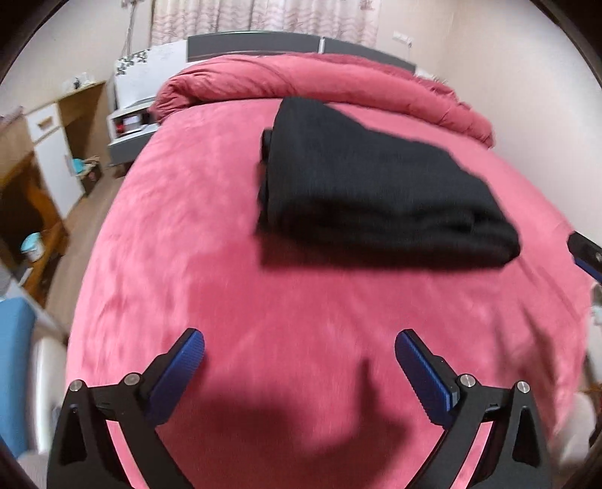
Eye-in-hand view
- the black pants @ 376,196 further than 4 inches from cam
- yes
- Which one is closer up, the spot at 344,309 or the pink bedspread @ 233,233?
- the spot at 344,309
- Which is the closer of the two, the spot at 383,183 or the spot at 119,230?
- the spot at 383,183
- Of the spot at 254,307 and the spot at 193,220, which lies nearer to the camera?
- the spot at 254,307
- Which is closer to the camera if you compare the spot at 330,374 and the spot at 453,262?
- the spot at 330,374
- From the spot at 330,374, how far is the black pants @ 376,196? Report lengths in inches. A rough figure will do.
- 5 inches
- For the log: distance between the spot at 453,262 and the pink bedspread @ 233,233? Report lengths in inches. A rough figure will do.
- 9 inches
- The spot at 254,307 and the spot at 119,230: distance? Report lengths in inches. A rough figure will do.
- 8 inches
